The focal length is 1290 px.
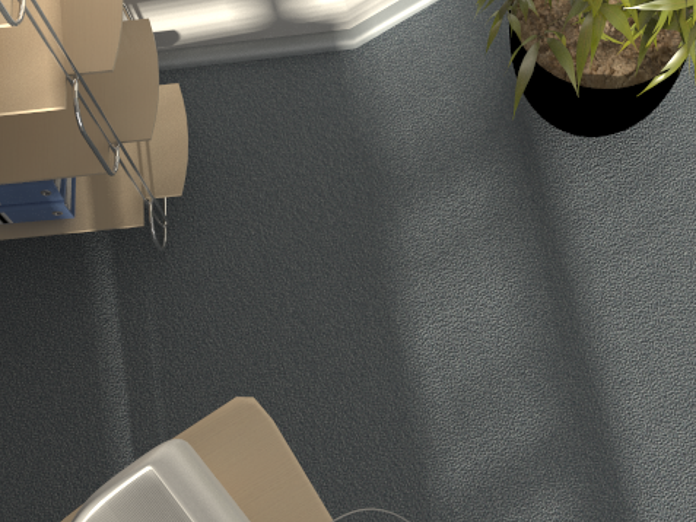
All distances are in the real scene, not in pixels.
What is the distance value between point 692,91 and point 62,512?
144 centimetres

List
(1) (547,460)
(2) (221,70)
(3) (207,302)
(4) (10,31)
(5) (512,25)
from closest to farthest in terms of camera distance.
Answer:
(4) (10,31)
(5) (512,25)
(1) (547,460)
(3) (207,302)
(2) (221,70)

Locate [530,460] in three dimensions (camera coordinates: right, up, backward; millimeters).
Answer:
(325, -354, -2320)

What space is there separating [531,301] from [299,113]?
1.97 feet

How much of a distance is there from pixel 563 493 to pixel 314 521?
0.83m

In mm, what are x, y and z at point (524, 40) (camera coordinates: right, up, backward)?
(309, 387, -2260)

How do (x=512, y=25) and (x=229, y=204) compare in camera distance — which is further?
(x=229, y=204)

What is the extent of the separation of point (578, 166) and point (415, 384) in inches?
20.9

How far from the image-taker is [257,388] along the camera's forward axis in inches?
94.8

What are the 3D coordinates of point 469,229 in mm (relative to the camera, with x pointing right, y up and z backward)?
(231, 60, -2475)

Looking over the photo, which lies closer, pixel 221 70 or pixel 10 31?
pixel 10 31

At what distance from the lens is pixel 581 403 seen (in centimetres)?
235

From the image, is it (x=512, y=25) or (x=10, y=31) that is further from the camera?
(x=512, y=25)

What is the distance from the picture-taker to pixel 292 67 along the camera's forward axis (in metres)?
2.62

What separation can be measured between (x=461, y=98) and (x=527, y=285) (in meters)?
0.41

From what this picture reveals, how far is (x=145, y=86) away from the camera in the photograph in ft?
7.23

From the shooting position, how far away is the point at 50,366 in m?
2.46

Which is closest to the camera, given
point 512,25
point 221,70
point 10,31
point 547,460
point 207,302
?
point 10,31

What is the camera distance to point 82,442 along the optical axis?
2404mm

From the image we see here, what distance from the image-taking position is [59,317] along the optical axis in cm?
249

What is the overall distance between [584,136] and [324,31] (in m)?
0.57

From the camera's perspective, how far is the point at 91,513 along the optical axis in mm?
1464

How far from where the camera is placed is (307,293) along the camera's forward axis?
2461 mm
